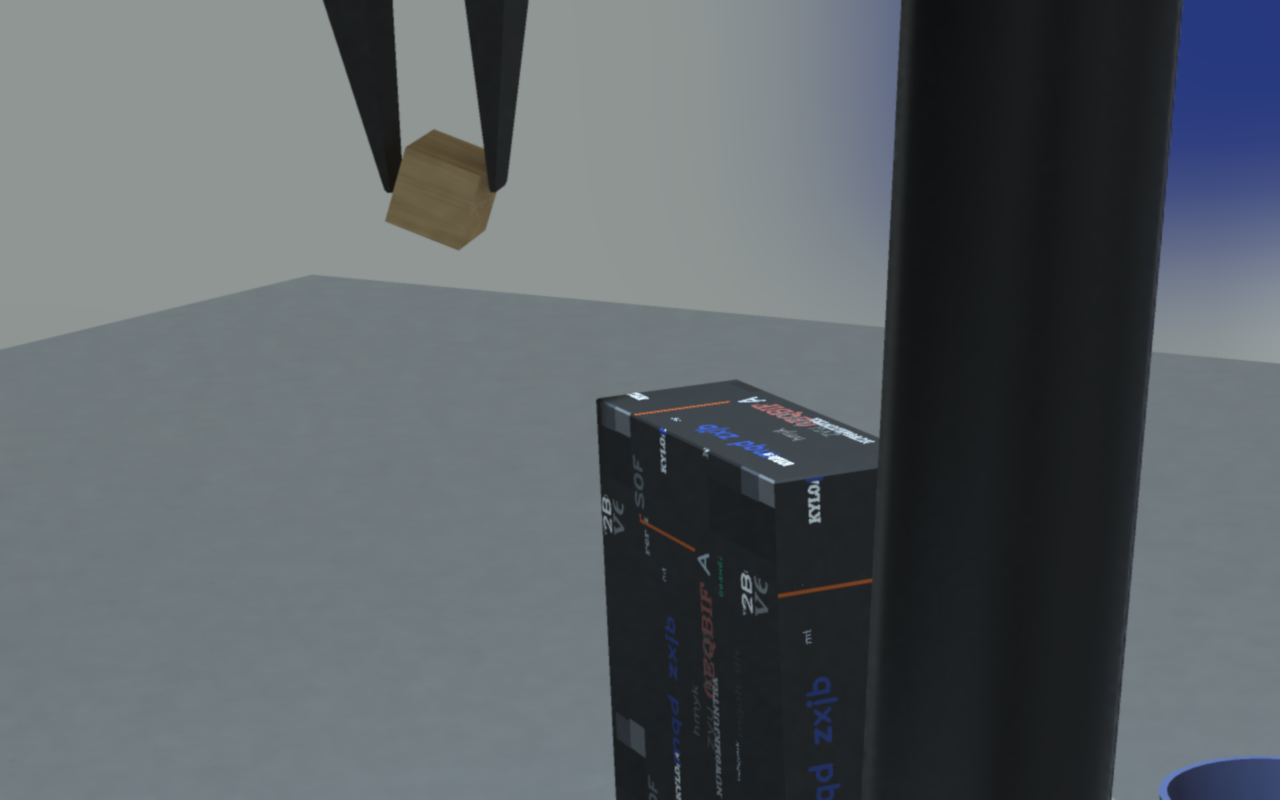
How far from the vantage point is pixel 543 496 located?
5.041 m

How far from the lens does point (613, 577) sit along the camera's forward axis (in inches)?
47.36

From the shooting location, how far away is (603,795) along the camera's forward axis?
357.2 centimetres

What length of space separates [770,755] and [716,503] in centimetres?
9.6

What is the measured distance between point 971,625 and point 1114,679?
0.040 m

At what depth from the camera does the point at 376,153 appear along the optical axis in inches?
44.37

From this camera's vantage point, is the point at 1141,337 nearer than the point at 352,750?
Yes

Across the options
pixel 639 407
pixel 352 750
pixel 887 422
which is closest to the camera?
pixel 887 422

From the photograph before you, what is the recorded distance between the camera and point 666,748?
1.173m

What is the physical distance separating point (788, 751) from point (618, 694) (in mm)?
160

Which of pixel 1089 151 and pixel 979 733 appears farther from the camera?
pixel 979 733

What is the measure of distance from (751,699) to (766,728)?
0.57 inches

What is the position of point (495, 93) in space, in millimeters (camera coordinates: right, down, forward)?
(-54, -115, 1103)

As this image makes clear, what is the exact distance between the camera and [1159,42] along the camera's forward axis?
569mm

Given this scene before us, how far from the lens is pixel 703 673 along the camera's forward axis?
1.128m

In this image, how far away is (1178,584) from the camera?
4.346 meters

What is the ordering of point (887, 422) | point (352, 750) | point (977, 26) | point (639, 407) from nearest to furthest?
1. point (977, 26)
2. point (887, 422)
3. point (639, 407)
4. point (352, 750)

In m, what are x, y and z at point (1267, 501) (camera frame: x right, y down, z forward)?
(1.026, 0.166, 4.789)

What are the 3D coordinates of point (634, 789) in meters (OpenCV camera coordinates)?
(-0.002, 0.161, 1.211)

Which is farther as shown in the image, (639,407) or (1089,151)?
(639,407)

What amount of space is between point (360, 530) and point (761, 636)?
3.835 meters

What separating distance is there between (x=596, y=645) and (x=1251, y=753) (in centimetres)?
99.6

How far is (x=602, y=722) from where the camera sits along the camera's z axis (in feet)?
12.609
